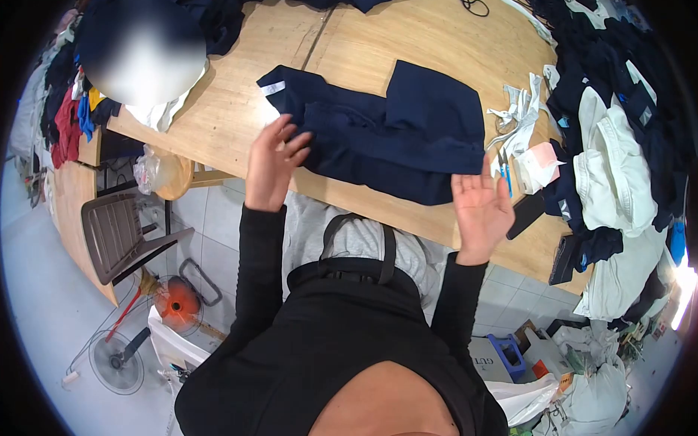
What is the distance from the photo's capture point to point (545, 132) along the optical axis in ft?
1.313

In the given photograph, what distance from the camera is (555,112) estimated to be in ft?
1.208

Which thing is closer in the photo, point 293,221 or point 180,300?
point 293,221

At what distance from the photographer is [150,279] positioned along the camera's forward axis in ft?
5.245

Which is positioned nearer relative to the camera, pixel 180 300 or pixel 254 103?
pixel 254 103

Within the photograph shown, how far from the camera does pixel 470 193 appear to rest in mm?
362

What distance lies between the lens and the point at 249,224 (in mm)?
324

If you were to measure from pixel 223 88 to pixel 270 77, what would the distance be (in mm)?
128

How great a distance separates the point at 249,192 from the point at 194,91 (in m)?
0.375

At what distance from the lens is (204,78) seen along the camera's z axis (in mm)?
397

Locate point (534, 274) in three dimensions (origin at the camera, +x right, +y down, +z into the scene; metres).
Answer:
(0.561, 0.172, 0.514)

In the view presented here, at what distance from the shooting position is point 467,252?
342 mm

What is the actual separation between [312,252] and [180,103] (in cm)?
47.8

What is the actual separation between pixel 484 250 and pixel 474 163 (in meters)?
0.148

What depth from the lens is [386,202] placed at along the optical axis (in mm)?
471

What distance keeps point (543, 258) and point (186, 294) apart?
1.936m

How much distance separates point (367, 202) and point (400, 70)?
0.283 m

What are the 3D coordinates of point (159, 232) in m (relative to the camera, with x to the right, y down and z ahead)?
(-1.679, 0.126, 1.510)

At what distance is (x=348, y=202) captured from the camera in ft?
1.558

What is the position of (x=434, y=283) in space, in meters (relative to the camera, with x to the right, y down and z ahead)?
(0.195, 0.151, 0.487)

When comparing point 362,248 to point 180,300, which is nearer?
point 362,248
